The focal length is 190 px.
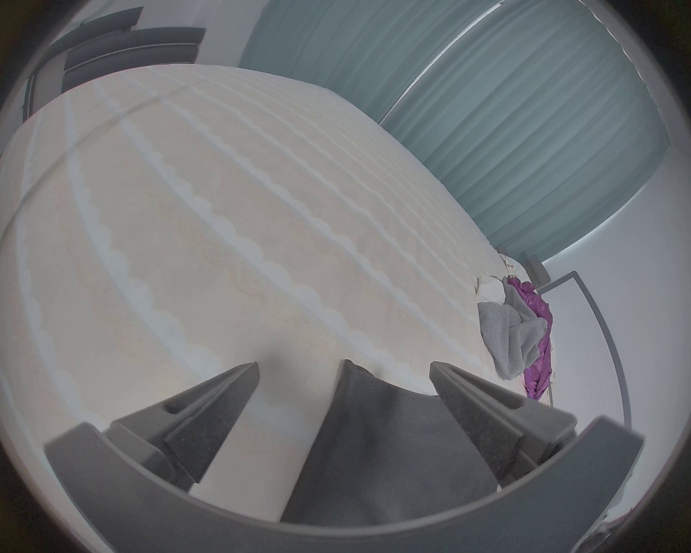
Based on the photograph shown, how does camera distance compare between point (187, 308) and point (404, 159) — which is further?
point (404, 159)

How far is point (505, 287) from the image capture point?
1.272 feet

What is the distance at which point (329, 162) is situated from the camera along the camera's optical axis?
265 millimetres

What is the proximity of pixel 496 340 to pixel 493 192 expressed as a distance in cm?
133.1

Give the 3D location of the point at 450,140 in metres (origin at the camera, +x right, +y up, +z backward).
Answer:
(0.712, 0.922, -0.979)

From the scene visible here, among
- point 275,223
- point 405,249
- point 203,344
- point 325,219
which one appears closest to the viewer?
point 203,344

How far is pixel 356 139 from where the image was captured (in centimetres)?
41.7

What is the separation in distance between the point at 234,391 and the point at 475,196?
62.98 inches

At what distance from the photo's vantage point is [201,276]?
0.102m

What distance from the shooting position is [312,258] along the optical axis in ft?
0.522

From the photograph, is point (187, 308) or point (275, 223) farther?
point (275, 223)

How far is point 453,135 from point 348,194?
4.305ft

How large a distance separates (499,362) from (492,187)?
135.4 centimetres

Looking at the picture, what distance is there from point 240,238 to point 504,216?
168.1 cm

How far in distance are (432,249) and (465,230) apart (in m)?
0.445

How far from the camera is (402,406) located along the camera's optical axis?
0.123 m

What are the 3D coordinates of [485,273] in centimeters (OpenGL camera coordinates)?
(43.7, 1.1, -49.5)

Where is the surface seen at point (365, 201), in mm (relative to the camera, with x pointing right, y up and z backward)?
(31, 112, -262)

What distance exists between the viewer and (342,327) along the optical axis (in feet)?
0.470

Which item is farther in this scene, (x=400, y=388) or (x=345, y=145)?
(x=345, y=145)

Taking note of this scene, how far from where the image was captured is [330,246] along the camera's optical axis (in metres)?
0.177

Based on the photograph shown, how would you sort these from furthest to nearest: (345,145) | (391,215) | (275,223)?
(345,145) → (391,215) → (275,223)

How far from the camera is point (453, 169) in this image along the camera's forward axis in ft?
3.563
